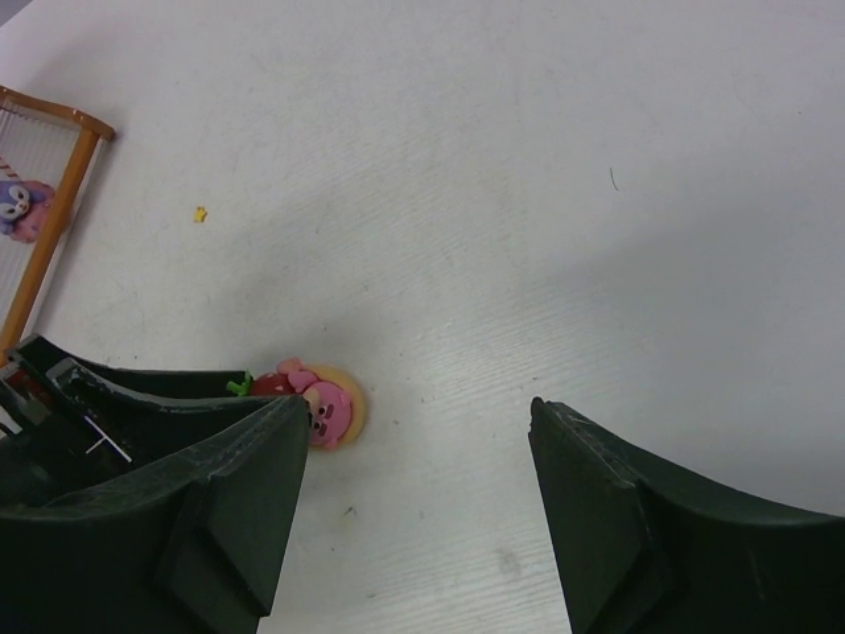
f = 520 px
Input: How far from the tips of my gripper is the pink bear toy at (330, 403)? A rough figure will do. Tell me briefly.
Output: About 16 cm from the pink bear toy at (330, 403).
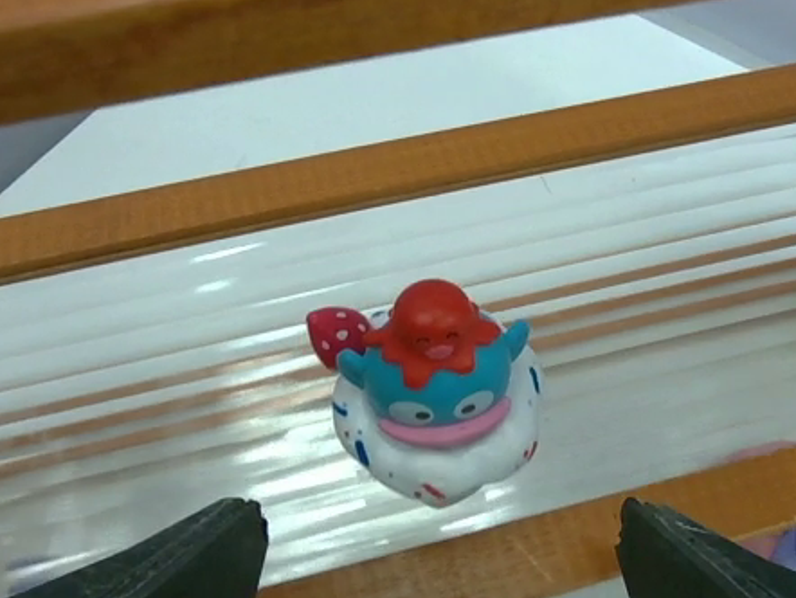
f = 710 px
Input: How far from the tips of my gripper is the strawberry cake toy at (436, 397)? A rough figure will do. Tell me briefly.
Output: About 3 cm from the strawberry cake toy at (436, 397).
